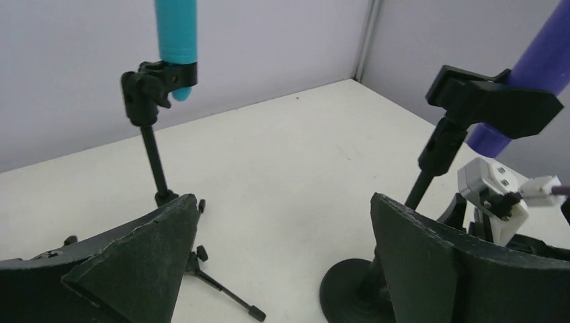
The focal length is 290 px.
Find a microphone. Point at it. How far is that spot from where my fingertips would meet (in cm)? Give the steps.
Where the fingertips would meet: pixel (285, 200), depth ≈ 14.9 cm
Microphone: pixel (177, 26), depth ≈ 22.9 cm
Ahead = object depth − fingertip depth = 22.9 − 14.9 = 8.0 cm
Right of the fingertips ≈ -8.7 cm
Down from the fingertips ≈ -12.7 cm
Distance = √(ahead² + right² + down²) = √(8.0² + (-8.7)² + (-12.7)²) = 17.3 cm
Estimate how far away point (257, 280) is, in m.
0.40
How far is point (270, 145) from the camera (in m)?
0.63
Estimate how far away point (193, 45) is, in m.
0.24
